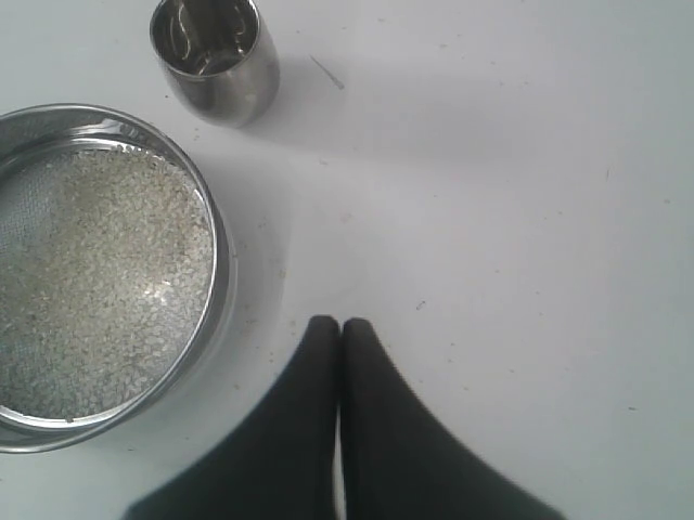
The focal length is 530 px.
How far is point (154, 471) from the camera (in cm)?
35.1
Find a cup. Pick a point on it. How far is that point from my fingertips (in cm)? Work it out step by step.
Where the fingertips would meet: pixel (343, 381), depth ≈ 12.0 cm
Cup: pixel (216, 56), depth ≈ 40.9 cm
Ahead = object depth - fingertip depth = 40.9 - 12.0 = 28.9 cm
Right of the fingertips ≈ -9.8 cm
Down from the fingertips ≈ -17.1 cm
Straight-line distance = √(ahead² + right² + down²) = √(28.9² + (-9.8)² + (-17.1)²) = 35.0 cm
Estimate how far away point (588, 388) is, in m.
0.350
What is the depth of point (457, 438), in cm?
34.5
